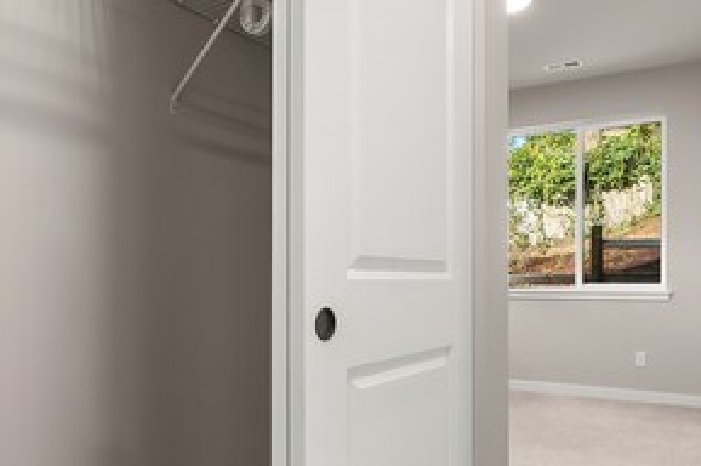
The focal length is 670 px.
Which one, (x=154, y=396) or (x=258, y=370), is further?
(x=258, y=370)

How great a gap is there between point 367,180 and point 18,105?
736 mm

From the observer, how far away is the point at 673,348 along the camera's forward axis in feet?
17.0

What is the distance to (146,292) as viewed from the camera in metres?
1.68

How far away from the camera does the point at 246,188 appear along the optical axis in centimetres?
201

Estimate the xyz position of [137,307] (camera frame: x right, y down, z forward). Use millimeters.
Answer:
(-515, 187, 1654)

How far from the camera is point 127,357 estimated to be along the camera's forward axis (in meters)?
1.61

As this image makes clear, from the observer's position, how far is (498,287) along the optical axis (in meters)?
1.89

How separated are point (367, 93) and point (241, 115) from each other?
778 mm

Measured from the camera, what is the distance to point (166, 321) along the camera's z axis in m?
1.73

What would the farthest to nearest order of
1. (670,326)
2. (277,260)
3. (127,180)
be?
(670,326), (127,180), (277,260)

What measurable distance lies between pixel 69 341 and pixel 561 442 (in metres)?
3.21

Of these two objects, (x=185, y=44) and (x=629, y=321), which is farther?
(x=629, y=321)

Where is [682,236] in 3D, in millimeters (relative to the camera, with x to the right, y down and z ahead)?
(2665, 45, 5264)

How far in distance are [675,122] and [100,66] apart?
4.90 metres

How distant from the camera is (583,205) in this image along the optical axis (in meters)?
5.80

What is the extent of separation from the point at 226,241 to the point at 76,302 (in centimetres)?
51

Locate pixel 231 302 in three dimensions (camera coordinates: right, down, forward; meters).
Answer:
(-0.33, 0.21, 1.93)

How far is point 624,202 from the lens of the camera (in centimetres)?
563

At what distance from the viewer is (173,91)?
179 centimetres

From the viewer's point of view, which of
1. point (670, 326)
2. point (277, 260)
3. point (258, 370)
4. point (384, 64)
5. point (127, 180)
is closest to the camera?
point (277, 260)

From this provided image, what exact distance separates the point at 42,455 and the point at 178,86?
0.94 meters

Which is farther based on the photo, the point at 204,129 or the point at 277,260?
the point at 204,129
